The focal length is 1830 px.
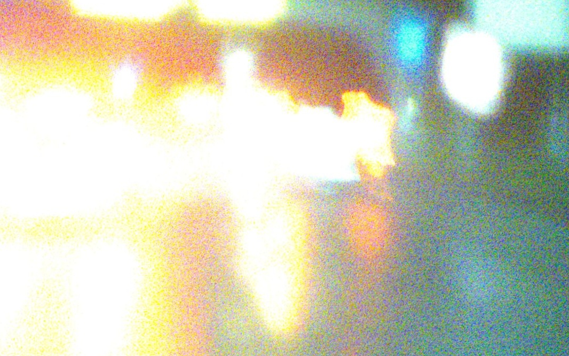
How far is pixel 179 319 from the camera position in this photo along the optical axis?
1272cm

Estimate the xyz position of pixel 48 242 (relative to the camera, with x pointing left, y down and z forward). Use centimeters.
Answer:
(250, 68, 1944)

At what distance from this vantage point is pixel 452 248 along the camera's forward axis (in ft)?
123

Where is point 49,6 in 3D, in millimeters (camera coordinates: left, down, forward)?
(9916, -7206, 77286)

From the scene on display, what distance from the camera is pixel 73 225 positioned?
19.6 m

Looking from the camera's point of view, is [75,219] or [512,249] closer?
[75,219]

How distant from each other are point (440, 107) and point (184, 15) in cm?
4219

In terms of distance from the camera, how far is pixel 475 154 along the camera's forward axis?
37.5 meters

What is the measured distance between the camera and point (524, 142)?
123 feet

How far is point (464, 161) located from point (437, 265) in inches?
86.8

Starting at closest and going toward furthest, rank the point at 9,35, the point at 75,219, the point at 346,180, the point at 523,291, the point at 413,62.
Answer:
the point at 75,219, the point at 346,180, the point at 523,291, the point at 413,62, the point at 9,35

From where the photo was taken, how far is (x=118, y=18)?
77725 millimetres

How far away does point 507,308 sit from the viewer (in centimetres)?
3721

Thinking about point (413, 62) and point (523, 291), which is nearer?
point (523, 291)

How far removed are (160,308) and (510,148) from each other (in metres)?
24.4

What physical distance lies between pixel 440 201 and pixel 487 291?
2.05 metres

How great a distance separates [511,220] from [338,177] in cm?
986

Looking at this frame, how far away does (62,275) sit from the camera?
19.5 meters

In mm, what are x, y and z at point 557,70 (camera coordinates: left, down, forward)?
(-5570, -2168, 37194)

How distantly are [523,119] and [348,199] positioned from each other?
988cm

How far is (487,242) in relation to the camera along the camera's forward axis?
37357 mm

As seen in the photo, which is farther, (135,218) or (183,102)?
(183,102)

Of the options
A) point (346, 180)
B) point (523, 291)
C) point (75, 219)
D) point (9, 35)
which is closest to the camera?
point (75, 219)
